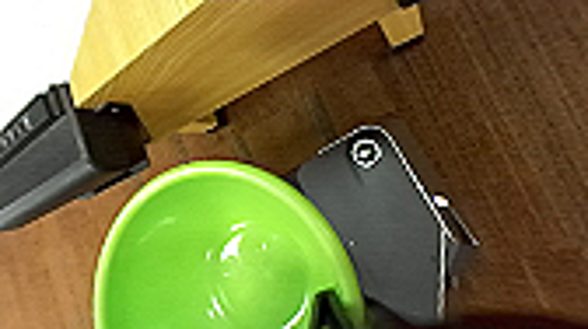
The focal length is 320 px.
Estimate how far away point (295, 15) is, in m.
0.207
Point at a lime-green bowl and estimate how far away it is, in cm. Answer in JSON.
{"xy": [218, 253], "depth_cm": 17.6}
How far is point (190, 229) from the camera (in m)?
0.171
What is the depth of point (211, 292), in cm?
17.2
